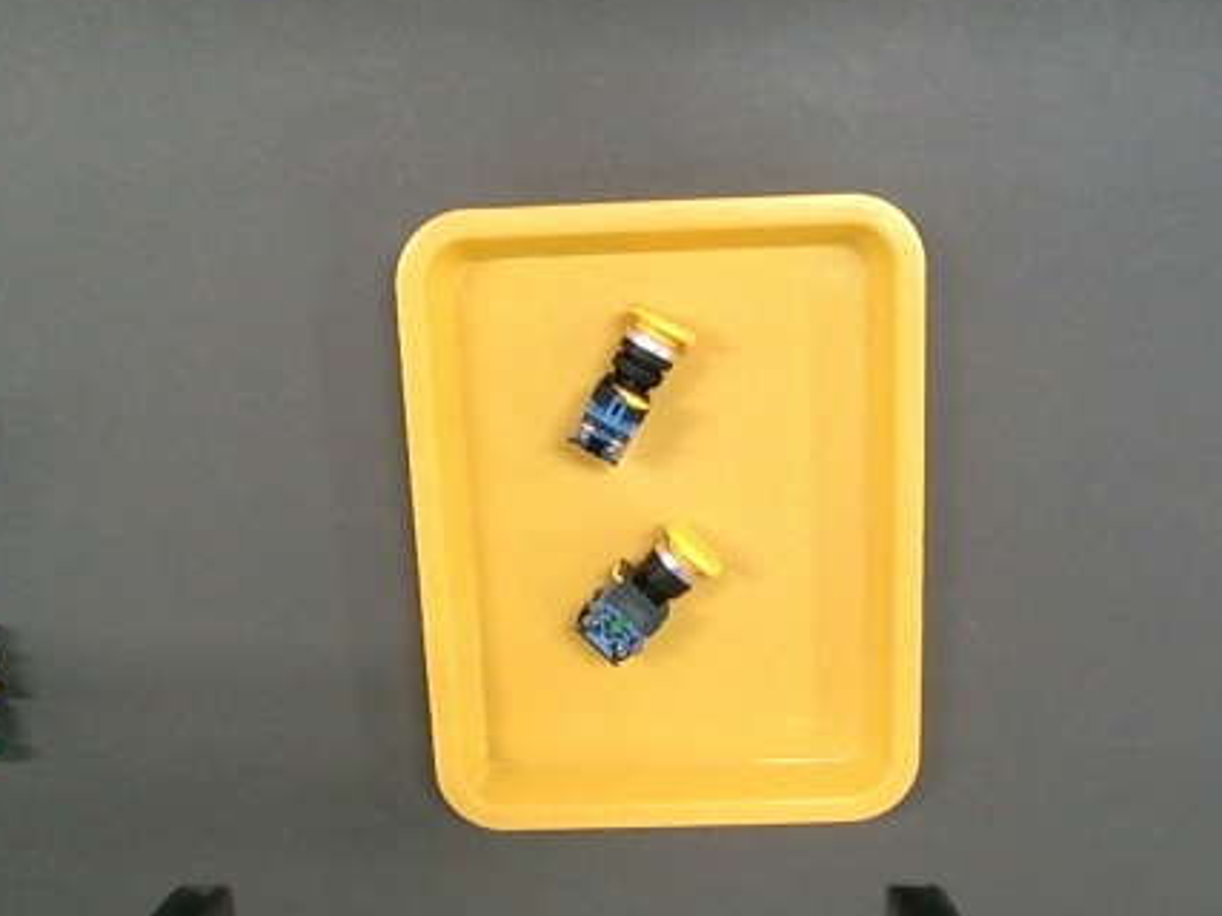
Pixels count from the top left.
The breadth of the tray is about 0.27 m.
